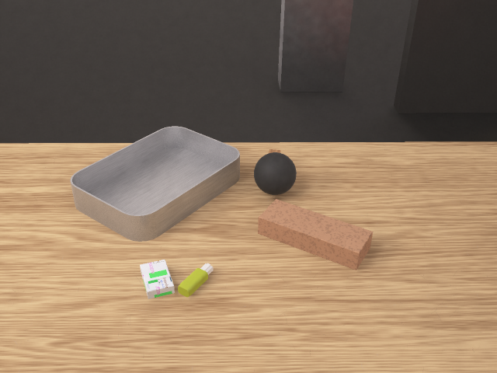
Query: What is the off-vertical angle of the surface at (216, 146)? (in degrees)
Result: 0
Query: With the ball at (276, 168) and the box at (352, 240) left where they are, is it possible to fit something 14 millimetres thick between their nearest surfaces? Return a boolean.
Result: true
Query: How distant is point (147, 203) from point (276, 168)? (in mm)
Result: 206
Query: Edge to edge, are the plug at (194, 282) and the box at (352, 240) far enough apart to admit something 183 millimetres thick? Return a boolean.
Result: false
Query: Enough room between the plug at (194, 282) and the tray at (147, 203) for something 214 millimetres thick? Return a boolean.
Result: false
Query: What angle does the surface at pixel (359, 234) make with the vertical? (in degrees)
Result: 90
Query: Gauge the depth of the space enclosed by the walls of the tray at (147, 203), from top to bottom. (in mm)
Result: 42
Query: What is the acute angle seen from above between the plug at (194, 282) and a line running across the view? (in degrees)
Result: 57
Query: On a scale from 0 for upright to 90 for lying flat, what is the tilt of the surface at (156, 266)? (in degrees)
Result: 90
